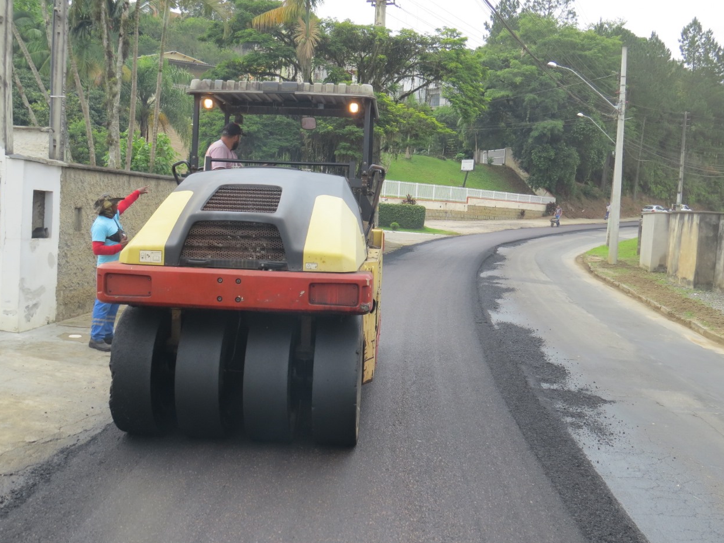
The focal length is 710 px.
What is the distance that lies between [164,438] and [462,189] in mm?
42880

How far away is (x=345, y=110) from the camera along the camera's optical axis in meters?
6.50

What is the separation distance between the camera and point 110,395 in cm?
456

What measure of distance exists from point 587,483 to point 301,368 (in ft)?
6.42

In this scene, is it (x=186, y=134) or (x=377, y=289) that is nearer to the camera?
(x=377, y=289)

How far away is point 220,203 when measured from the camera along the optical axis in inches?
181

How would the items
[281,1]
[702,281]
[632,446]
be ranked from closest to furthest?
[632,446]
[702,281]
[281,1]

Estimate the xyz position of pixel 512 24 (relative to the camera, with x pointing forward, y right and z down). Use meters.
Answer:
(76.04, 16.08, -26.44)

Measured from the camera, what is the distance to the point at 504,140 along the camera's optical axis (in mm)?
55555

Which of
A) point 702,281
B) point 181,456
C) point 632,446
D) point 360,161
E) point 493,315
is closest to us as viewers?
point 181,456

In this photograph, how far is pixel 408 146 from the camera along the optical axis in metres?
24.3

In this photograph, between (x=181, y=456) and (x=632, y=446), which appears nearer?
(x=181, y=456)

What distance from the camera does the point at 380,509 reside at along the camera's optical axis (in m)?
3.92

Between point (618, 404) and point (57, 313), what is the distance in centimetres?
631

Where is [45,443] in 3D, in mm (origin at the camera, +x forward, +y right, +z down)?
(4720, -2093, 1137)

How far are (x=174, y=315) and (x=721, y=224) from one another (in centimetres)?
1324

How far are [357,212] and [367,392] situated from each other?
1.88 metres

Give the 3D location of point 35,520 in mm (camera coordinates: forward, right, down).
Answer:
(3618, -1657, 1264)

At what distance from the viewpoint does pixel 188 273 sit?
4.20 meters

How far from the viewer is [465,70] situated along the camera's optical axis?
23027 mm

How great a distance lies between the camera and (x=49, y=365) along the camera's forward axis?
658cm

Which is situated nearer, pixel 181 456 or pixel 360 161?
pixel 181 456

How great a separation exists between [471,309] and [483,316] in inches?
26.0
